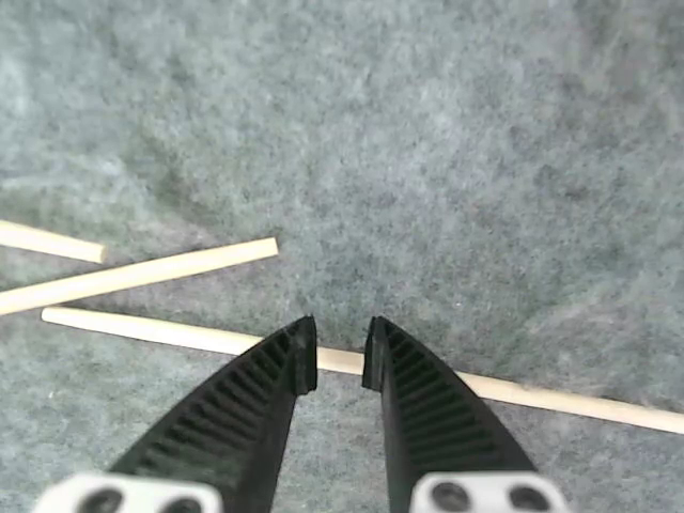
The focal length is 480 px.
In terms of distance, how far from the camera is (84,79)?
11.4 centimetres

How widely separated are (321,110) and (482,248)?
5.7cm

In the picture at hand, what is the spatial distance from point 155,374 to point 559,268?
11.7cm

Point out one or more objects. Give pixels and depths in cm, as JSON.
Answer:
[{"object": "chopstick", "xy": [160, 333], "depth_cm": 12.8}]

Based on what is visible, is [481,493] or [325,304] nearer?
[481,493]

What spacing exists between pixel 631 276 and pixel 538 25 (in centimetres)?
7.2

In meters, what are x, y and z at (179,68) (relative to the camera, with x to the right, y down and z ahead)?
(-0.041, -0.045, 0.115)

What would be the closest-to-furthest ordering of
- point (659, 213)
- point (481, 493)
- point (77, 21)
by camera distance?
point (481, 493), point (77, 21), point (659, 213)

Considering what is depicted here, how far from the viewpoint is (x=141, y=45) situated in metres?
0.113

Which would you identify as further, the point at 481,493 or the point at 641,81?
the point at 641,81

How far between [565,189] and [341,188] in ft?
0.196

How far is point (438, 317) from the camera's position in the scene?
13.7 cm

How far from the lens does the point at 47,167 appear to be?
119 millimetres

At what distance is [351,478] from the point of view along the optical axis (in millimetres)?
147

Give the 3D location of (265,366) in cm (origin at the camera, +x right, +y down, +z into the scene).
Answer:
(-1.9, 2.4, 10.6)

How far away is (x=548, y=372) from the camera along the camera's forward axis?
0.465 ft

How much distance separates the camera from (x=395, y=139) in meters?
0.123

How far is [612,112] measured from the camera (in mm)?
124
